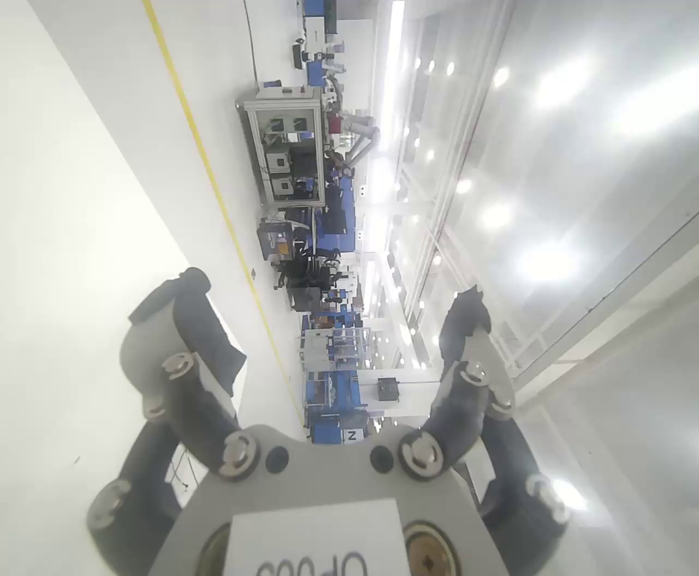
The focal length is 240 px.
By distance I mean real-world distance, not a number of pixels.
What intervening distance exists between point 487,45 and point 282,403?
678.2cm

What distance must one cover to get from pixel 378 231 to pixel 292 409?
15.286ft

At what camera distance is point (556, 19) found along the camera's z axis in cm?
315.2

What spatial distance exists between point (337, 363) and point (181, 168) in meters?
5.100

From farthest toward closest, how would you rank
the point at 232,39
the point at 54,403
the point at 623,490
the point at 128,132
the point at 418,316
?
the point at 418,316, the point at 623,490, the point at 232,39, the point at 128,132, the point at 54,403

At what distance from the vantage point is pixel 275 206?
10.974ft

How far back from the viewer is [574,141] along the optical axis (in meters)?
3.090

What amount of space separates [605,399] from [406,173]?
5742 mm

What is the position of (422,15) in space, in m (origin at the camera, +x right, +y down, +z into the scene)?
(1.681, -5.261, 4.725)

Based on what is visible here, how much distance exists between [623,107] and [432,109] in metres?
3.684

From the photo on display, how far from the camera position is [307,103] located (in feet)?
8.586

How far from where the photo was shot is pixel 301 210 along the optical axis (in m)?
3.507

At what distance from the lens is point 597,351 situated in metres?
3.465

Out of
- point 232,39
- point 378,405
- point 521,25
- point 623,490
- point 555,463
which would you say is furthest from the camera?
point 378,405

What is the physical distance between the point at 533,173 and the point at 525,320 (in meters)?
2.357

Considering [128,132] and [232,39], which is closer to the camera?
[128,132]

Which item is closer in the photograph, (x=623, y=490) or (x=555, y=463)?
(x=623, y=490)

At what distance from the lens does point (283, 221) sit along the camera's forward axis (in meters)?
3.276

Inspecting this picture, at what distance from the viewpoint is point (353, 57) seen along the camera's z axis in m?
4.966

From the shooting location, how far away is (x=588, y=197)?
3012mm

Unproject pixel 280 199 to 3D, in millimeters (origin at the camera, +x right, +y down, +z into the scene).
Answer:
(-756, -1188, 3326)

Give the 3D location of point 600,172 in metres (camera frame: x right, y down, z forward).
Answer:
(3.108, -1.337, 2.867)

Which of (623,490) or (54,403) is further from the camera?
(623,490)
